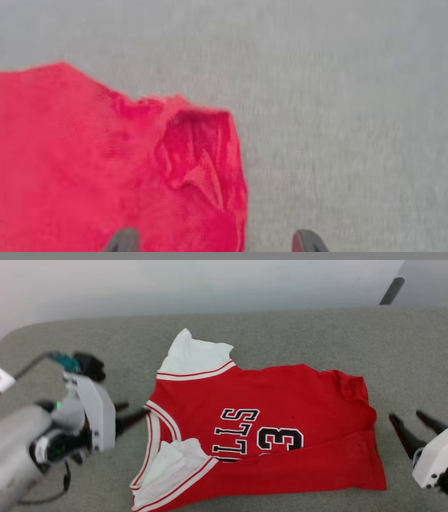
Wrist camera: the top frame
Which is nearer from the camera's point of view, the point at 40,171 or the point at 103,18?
the point at 40,171

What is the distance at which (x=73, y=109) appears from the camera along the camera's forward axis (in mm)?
259

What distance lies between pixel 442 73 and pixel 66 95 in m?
0.268

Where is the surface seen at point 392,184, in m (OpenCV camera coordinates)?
(0.101, 0.035, 0.234)

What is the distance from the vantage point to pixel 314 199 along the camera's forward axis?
0.228 metres

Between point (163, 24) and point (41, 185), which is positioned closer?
point (41, 185)

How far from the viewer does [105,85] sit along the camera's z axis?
289 mm

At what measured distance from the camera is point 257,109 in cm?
27.0

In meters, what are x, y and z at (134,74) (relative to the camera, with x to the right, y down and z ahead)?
(-0.067, -0.037, 0.295)

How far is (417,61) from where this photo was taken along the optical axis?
302 mm

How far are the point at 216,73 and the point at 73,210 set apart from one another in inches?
5.51

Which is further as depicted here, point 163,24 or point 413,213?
point 163,24

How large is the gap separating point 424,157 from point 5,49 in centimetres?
32.7

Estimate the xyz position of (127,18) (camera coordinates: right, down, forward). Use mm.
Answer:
(-83, -91, 346)

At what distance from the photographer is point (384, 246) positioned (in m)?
0.211

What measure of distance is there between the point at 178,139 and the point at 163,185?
30 mm

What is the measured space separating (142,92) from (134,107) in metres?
0.031

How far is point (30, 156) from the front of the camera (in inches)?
9.80

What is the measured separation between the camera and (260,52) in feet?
1.016

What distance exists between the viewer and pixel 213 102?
276mm

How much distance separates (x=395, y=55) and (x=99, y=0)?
26.0 cm
